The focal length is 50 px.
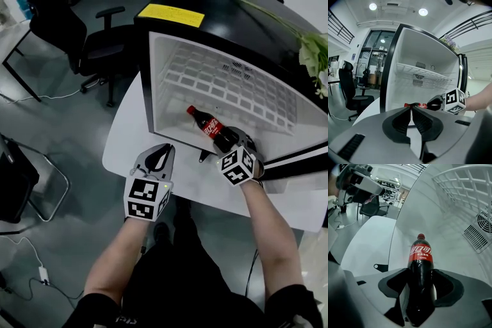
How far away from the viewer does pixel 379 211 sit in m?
1.001

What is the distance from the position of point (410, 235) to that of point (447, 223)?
0.191 metres

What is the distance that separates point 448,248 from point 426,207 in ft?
0.649

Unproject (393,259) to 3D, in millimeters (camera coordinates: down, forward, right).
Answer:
(41, 149, -50)

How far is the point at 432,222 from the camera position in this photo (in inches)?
8.92

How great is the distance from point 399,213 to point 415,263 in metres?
0.206

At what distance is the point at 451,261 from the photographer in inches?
5.92

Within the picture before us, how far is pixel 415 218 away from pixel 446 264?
0.789 ft

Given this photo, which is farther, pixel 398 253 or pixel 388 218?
pixel 388 218

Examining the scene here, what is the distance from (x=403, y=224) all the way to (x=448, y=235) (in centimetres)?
21.6

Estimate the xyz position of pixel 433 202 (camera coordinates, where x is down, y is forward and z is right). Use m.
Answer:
(-0.181, 0.153, 0.087)

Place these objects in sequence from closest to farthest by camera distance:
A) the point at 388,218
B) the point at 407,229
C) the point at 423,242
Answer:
the point at 423,242
the point at 407,229
the point at 388,218

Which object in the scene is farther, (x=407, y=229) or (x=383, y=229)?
(x=383, y=229)

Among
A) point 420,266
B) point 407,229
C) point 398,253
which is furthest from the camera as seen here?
point 407,229

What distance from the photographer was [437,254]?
216mm

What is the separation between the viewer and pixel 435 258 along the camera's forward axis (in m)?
0.225

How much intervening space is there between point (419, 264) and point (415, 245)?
48mm

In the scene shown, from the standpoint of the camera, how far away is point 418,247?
0.123 metres

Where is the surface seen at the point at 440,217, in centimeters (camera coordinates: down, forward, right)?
(-14.5, 20.3, 14.6)

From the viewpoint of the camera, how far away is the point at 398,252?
0.554 ft

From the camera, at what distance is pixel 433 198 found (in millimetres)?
141

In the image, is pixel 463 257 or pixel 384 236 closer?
pixel 463 257

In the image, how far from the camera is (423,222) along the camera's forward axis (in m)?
0.227
